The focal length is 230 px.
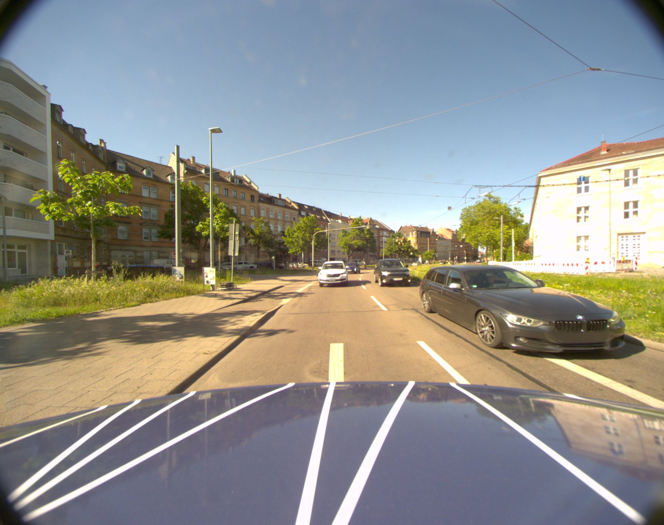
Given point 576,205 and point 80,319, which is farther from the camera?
point 576,205

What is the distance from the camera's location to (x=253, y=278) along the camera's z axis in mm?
22707

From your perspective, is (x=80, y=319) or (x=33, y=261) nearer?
(x=80, y=319)

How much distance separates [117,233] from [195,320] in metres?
42.0

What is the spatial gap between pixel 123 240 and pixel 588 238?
64362 mm

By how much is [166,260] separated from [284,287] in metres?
31.9

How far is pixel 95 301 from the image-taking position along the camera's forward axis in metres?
8.08

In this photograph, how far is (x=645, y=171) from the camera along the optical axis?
2510 cm

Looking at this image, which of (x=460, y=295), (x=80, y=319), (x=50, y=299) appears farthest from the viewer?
(x=50, y=299)

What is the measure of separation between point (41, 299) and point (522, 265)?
3428 cm

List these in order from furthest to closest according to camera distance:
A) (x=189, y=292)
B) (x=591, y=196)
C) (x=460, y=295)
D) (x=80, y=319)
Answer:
(x=591, y=196)
(x=189, y=292)
(x=80, y=319)
(x=460, y=295)

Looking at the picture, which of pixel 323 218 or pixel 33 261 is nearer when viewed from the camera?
pixel 33 261

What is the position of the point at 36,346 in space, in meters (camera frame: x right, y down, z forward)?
(-5.68, 1.55, 4.46)

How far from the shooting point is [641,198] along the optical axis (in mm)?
25276

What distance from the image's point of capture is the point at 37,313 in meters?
6.91

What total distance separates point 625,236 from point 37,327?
45.3 meters

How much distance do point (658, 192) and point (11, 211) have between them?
65.9 m

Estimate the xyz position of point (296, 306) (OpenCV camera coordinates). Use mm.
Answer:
(-1464, 1638, 9181)

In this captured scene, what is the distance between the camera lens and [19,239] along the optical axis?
843 inches

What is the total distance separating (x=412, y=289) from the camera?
13118 mm

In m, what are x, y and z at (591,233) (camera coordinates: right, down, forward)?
(30.65, -3.79, 27.68)

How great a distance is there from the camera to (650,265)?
2426 centimetres

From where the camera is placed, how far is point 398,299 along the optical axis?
33.3 ft
